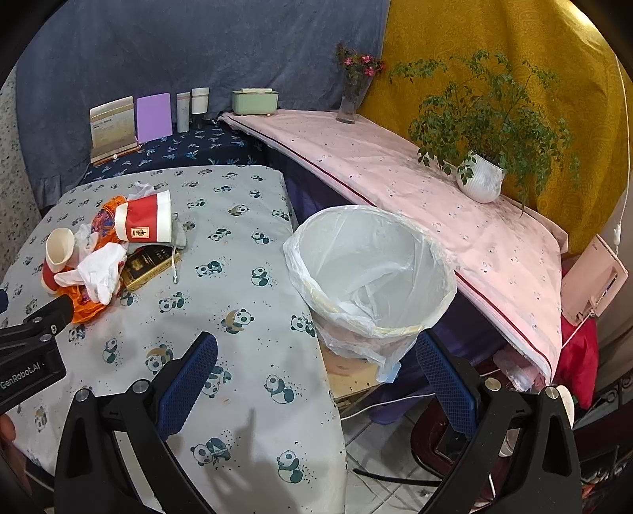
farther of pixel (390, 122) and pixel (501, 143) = Pixel (390, 122)
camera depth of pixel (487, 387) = 6.1 cm
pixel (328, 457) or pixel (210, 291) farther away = Pixel (210, 291)
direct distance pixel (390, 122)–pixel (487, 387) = 130.9 cm
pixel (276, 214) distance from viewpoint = 43.0 cm
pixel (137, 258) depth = 28.0 cm
